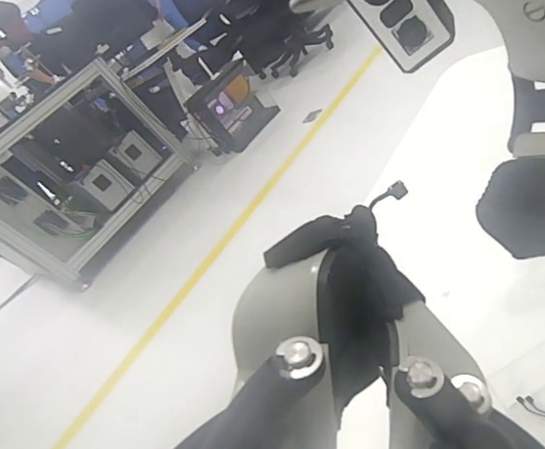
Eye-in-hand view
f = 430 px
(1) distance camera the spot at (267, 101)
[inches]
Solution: 138.1 in
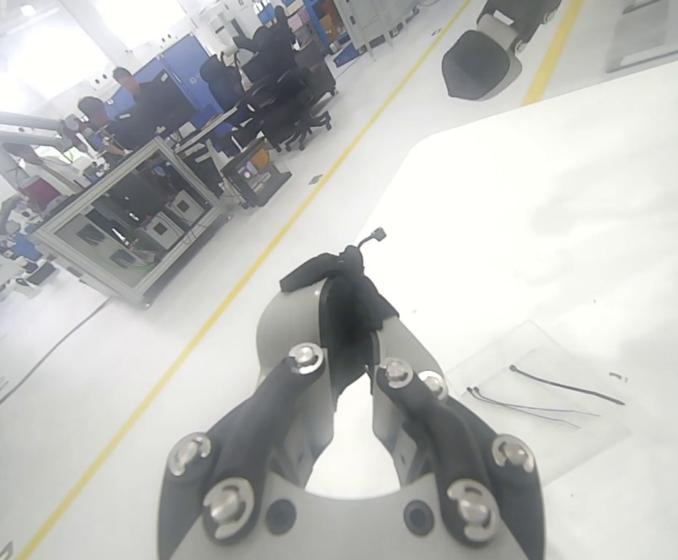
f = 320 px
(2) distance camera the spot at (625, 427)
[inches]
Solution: 8.8 in
